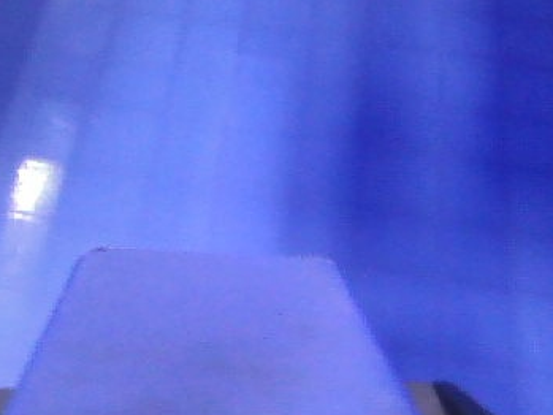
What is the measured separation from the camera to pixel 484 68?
406 mm

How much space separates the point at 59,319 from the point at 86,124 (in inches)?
10.70

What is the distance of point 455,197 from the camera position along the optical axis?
0.364 meters

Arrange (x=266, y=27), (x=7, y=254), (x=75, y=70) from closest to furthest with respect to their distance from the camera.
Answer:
(x=7, y=254) < (x=75, y=70) < (x=266, y=27)

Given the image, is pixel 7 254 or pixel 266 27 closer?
pixel 7 254

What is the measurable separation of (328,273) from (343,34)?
1.009 feet

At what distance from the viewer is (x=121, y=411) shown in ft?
0.256

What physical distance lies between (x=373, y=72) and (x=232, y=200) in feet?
0.345

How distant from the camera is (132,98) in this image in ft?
1.210

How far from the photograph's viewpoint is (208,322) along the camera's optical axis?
98 millimetres

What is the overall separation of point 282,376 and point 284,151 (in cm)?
28.2

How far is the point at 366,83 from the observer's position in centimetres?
39.3

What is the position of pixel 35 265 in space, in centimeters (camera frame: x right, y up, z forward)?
(-10.0, -2.4, 31.7)

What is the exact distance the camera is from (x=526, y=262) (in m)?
0.351

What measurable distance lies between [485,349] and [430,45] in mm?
163

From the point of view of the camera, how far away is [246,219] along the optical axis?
34.3cm

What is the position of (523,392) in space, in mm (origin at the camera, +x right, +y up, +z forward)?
(96, -73, 319)

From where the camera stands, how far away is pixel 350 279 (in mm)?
336

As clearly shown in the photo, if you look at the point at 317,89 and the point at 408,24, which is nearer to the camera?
the point at 317,89

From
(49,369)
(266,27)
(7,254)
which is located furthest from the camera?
(266,27)

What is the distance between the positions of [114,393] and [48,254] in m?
0.252

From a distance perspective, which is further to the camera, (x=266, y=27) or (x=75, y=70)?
(x=266, y=27)

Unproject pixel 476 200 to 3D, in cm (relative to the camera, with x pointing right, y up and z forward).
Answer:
(8.9, 0.3, 36.4)
